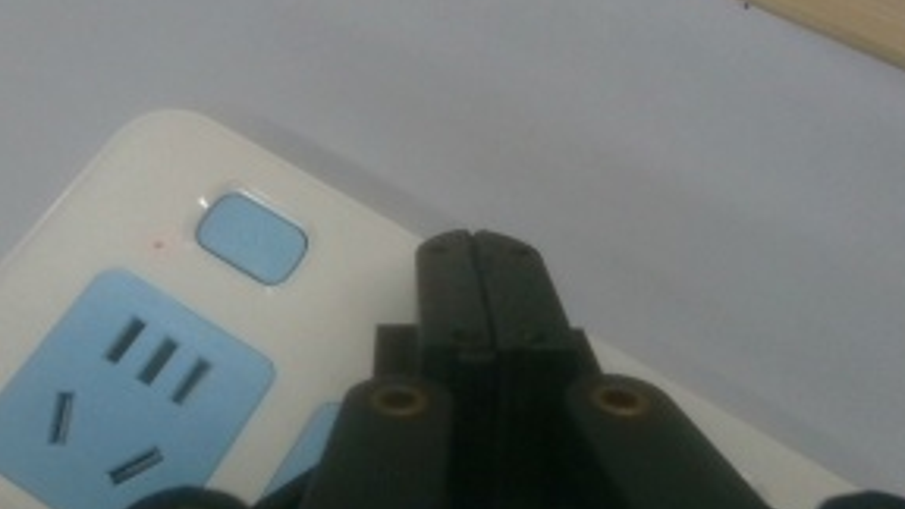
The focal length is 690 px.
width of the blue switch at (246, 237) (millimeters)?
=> 11 millimeters
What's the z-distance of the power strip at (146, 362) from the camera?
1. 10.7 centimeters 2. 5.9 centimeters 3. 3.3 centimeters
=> 1
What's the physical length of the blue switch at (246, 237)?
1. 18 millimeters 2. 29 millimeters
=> 1
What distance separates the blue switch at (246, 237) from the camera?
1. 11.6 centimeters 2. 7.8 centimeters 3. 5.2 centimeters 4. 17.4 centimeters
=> 1
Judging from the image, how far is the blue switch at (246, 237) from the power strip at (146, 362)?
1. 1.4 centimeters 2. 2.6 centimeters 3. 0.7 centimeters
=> 2
